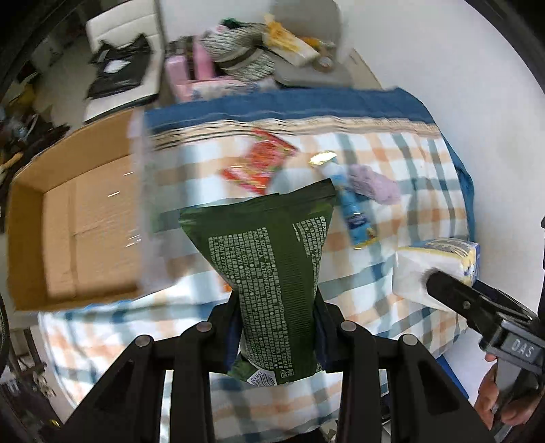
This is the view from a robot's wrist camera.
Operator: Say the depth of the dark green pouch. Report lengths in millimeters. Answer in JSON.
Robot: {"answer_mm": 88}
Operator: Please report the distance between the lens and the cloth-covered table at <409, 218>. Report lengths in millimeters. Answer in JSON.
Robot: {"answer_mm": 359}
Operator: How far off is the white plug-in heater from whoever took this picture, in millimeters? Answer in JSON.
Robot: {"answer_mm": null}
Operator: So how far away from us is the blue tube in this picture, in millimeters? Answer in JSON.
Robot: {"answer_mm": 316}
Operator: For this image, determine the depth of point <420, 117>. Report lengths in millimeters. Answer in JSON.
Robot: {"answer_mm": 384}
